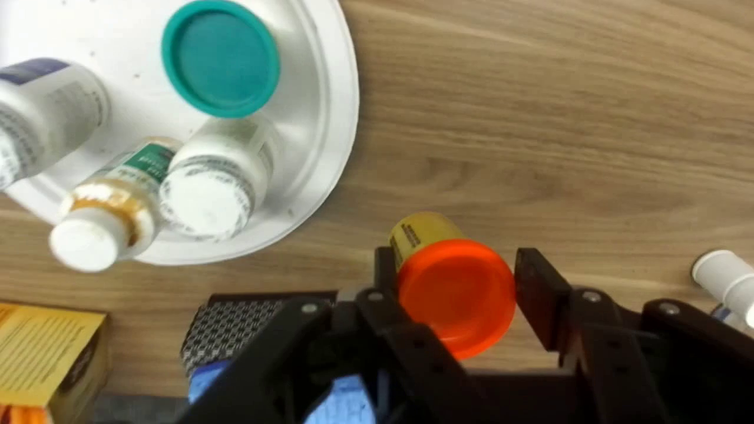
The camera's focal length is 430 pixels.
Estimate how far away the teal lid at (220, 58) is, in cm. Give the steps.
Physical span ~ 5.1 cm
Edge pixels: (162, 58), (278, 58)
Apparent span = 278 - 162 = 116 px
Distance = focal length * physical span / apparent span = 430 * 5.1 / 116 = 18.9 cm
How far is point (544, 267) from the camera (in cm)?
14.6
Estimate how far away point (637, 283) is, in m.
0.344
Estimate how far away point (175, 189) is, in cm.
18.9
